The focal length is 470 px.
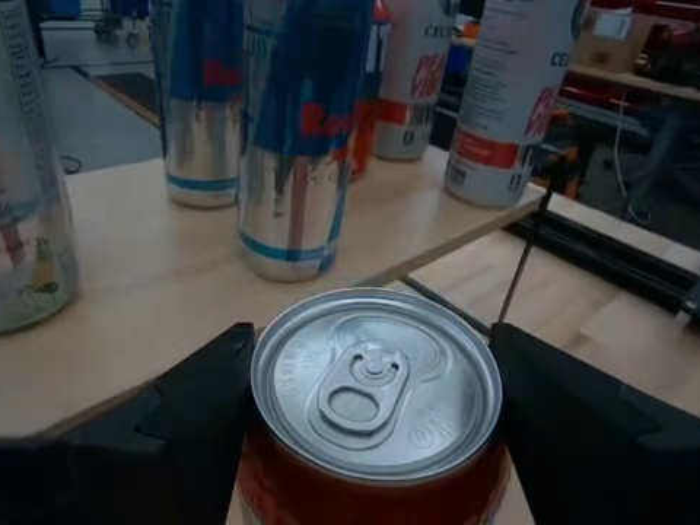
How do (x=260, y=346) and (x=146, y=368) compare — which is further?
(x=146, y=368)

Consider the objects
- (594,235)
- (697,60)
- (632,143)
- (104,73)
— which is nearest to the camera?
(594,235)

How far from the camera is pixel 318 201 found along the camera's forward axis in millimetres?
215

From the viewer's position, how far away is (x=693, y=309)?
485 mm

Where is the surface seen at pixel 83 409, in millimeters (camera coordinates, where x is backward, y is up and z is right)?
(-158, -51, -92)

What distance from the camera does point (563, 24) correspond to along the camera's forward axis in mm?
264

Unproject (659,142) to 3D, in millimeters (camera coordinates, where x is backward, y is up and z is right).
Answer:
(-2450, 608, 1563)

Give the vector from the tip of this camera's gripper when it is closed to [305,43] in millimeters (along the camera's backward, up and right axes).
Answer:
(-67, 102, -22)

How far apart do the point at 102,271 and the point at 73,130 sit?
326.1 cm

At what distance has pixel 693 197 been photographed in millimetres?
2948

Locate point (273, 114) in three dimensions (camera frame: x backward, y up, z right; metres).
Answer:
(-0.191, 0.060, -0.031)

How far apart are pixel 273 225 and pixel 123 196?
0.413ft

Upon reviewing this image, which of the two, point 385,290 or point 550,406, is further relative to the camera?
point 385,290

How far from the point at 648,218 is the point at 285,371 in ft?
10.137

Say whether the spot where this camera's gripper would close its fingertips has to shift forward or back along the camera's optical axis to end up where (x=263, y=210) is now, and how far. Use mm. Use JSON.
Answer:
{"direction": "forward", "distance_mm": 108}

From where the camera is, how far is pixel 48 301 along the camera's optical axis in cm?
18.4

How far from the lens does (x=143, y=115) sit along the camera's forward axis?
3262 millimetres

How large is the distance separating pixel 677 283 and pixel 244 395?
1.942 feet

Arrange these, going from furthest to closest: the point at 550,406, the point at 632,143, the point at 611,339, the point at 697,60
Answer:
the point at 632,143 > the point at 697,60 > the point at 611,339 > the point at 550,406

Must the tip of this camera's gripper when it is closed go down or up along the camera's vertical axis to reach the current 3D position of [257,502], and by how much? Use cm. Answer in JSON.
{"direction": "down", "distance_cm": 2.7}

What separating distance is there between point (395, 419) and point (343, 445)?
1.2 centimetres

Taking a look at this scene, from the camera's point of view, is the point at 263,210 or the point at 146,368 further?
the point at 263,210

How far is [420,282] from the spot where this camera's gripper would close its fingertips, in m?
0.404

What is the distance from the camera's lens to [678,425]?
0.211 ft

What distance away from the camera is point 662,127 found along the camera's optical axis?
8.080ft

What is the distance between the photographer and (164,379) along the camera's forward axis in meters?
0.075

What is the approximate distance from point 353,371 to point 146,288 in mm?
151
